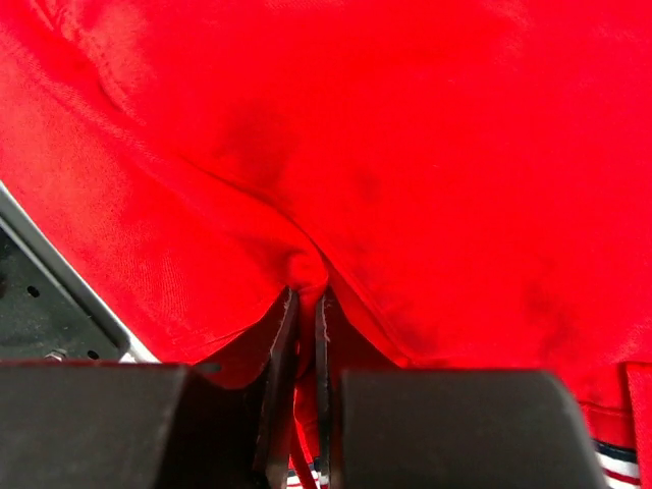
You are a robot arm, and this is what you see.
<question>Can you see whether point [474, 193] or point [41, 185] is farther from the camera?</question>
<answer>point [41, 185]</answer>
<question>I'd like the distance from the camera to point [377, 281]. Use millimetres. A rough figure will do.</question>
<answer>roughly 139 millimetres</answer>
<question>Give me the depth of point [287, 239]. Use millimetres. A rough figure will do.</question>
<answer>roughly 135 millimetres</answer>
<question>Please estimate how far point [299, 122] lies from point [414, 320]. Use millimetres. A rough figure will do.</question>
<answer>roughly 79 millimetres</answer>
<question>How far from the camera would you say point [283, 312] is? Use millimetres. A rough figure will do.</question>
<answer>roughly 112 millimetres</answer>
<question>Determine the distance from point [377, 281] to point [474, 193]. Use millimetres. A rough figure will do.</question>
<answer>roughly 43 millimetres</answer>
